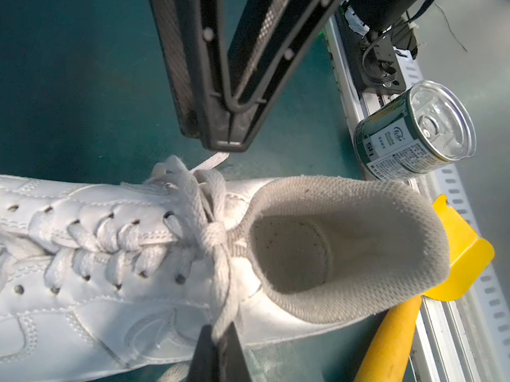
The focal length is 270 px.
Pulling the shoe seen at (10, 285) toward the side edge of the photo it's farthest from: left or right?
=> right
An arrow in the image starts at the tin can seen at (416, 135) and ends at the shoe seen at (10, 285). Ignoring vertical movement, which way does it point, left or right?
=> left
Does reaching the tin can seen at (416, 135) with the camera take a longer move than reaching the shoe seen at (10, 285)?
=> yes
